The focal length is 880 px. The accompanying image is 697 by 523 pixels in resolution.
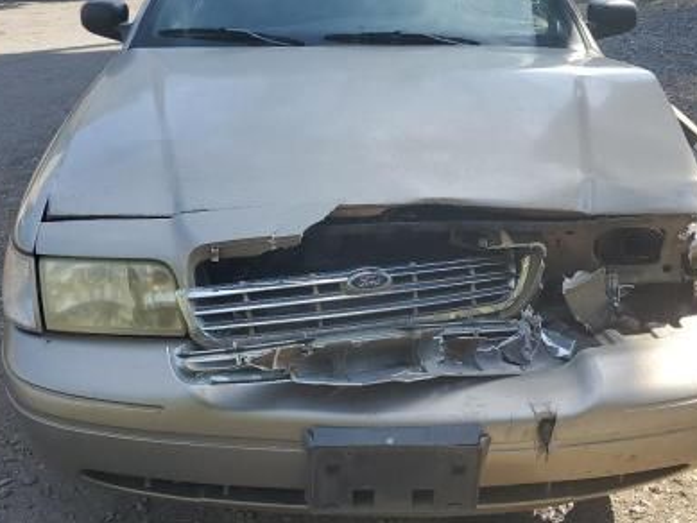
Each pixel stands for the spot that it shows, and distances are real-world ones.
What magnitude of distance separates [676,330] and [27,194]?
164 cm

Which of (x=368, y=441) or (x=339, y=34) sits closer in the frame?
(x=368, y=441)

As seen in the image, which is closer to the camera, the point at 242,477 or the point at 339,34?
the point at 242,477

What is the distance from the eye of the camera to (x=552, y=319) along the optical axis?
213 cm

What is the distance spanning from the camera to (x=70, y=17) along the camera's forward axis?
513 inches

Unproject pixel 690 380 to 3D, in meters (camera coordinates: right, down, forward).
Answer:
(0.76, 0.26, 1.96)

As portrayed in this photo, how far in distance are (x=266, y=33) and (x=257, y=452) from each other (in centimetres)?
172

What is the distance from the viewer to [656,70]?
800 centimetres

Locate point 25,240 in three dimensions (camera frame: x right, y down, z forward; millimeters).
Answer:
(-749, -48, 2038)

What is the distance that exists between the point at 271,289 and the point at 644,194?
35.9 inches

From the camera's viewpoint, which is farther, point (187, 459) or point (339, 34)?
point (339, 34)

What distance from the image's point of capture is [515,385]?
1.92 meters

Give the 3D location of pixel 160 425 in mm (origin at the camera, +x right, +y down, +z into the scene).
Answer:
(-399, 346, 1876)

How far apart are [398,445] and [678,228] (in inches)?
34.5

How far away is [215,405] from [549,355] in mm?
753

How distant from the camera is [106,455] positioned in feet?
6.37

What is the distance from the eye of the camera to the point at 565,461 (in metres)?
1.91

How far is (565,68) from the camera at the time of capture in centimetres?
271

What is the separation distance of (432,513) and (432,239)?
631mm

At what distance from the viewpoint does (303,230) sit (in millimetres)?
1933

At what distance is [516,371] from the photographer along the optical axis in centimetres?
195
